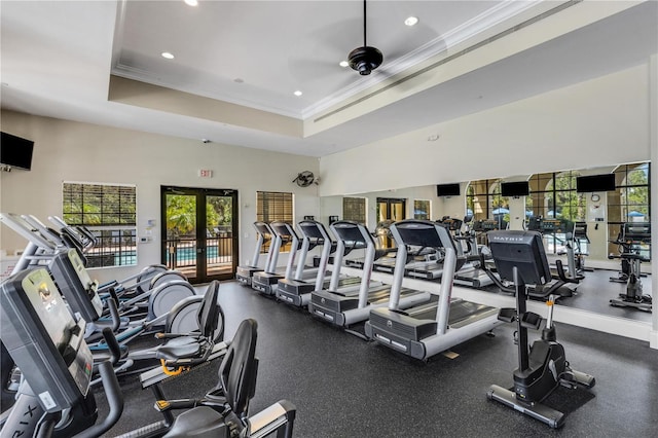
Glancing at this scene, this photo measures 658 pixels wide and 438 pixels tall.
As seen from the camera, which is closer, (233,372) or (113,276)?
(233,372)

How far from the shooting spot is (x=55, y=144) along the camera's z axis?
19.0 ft

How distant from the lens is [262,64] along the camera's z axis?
486 cm

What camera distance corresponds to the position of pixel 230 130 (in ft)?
21.4

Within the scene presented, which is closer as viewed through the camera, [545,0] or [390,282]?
[545,0]

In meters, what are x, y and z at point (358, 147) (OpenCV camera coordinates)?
(0.78, -1.90, 8.19)

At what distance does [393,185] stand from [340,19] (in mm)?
4101

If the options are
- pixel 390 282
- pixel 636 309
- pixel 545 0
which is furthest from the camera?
pixel 390 282

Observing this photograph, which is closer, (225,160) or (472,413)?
(472,413)

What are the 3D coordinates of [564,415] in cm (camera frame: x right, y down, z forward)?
(183, 153, 238)

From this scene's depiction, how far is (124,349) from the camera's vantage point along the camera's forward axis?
9.35 feet

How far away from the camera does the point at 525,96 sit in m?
4.89

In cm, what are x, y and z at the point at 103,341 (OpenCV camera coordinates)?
(-244, 133, 333)

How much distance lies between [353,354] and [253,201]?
5.60m

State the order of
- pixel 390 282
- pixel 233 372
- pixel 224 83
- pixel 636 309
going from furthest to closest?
pixel 390 282, pixel 224 83, pixel 636 309, pixel 233 372

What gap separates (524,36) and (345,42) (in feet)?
7.18

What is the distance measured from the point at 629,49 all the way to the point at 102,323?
6.74 metres

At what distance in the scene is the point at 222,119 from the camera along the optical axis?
609 centimetres

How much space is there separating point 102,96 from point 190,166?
2.62m

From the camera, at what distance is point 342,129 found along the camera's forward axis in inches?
257

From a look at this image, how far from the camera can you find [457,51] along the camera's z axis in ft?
13.8

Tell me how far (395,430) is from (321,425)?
55cm

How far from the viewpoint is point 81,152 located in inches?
238
